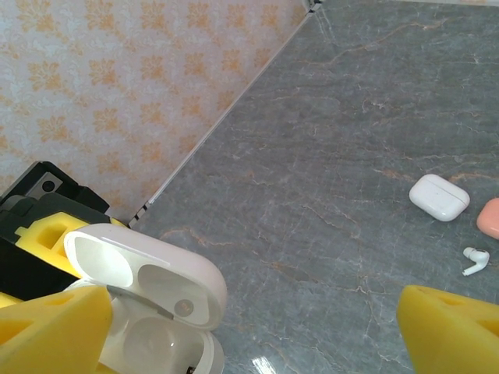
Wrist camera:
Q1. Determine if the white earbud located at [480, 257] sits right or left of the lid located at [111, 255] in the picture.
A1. right

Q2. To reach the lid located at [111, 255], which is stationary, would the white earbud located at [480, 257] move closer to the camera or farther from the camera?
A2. closer

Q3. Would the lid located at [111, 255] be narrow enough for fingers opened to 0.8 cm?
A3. no

